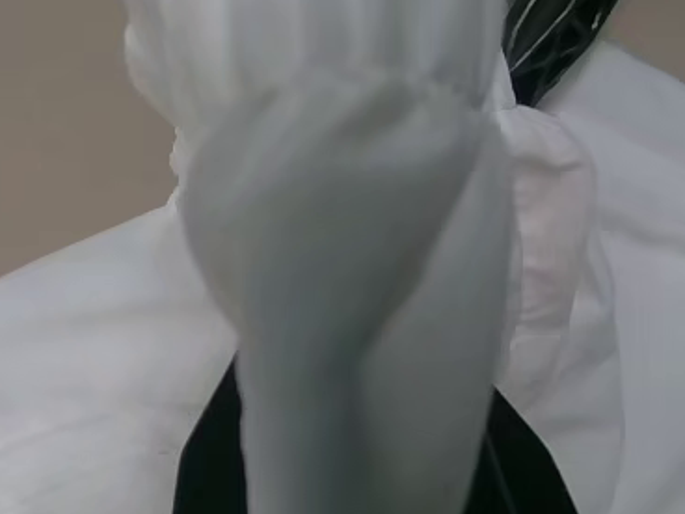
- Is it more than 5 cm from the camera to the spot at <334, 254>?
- yes
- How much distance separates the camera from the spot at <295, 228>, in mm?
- around 65 mm
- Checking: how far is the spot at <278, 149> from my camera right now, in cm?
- around 6.4 cm
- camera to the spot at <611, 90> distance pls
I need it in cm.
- around 26.8 cm
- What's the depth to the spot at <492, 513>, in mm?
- around 70 mm
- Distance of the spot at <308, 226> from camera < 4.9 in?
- yes
